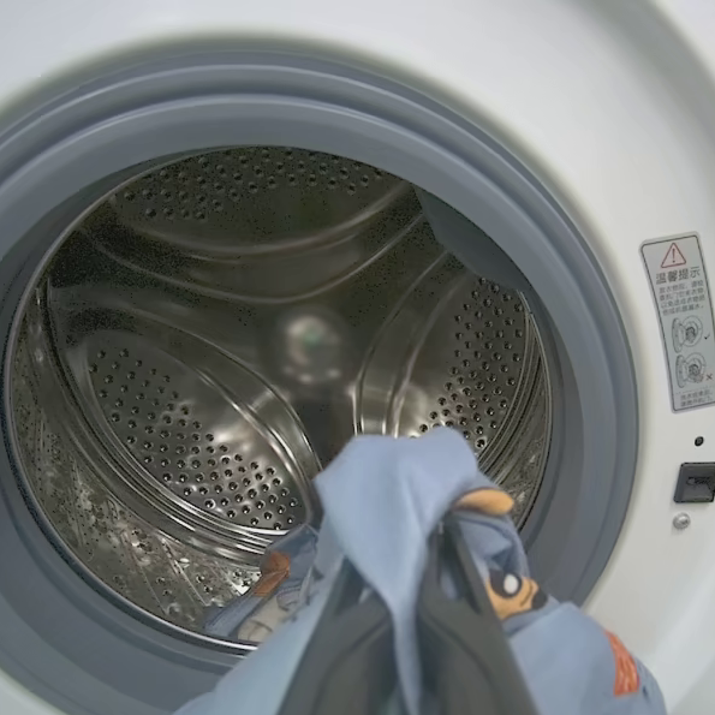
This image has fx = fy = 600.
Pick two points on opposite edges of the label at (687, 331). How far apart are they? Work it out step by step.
Real size ≈ 8.4 cm
Opposite edges: (669, 238), (702, 405)
Size in the image = √((702 − 669)² + (405 − 238)²) = 170 px
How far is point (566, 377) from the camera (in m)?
0.292
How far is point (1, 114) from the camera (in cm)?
20.5
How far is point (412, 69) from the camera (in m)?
0.221
